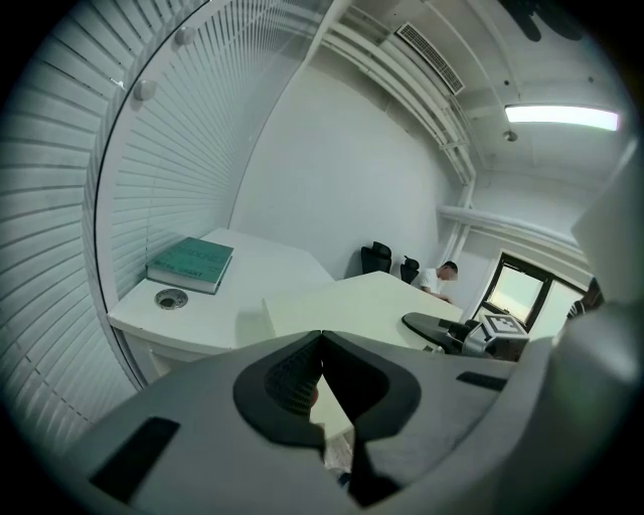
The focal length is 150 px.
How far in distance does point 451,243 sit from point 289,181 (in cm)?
279.5

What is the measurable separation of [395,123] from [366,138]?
0.65 metres

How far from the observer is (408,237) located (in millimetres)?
2178

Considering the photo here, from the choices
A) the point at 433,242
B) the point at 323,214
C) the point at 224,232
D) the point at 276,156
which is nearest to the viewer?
the point at 224,232

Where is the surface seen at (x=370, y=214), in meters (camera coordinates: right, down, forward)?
(0.599, -0.528, 1.780)

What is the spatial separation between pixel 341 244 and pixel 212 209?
1.36 meters

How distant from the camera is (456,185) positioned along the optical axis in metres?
2.37

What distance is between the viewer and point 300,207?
140.8 centimetres

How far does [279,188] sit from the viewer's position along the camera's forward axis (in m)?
1.26

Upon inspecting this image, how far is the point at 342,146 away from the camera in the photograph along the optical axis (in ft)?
4.46

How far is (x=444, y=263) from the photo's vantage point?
228.8cm

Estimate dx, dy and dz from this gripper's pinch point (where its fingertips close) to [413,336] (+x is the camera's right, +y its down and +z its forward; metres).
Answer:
(0.132, 0.068, 0.088)

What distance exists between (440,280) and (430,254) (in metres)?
0.99

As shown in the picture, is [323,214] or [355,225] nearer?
[323,214]

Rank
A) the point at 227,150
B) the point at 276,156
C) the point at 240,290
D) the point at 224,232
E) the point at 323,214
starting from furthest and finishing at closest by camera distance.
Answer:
the point at 323,214 > the point at 276,156 > the point at 224,232 > the point at 227,150 > the point at 240,290

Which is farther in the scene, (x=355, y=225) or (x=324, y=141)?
(x=355, y=225)

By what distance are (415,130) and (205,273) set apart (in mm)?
2876

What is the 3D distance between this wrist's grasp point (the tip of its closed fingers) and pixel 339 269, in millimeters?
1795

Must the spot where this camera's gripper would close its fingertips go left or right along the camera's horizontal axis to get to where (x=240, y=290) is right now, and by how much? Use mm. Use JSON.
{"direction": "left", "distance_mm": 215}

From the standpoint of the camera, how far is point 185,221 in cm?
40.9

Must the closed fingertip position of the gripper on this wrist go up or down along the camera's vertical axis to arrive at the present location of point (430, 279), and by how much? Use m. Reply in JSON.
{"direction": "down", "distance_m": 0.224}

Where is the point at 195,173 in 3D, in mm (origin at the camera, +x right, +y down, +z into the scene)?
(-412, -276, 374)

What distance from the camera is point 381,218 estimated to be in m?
1.86

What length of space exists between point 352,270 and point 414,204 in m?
1.38

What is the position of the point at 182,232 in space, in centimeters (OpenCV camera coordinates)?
(-47.0, -8.4, 40.4)

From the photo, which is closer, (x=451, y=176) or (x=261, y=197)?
(x=261, y=197)

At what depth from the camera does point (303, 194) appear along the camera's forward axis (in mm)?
1374
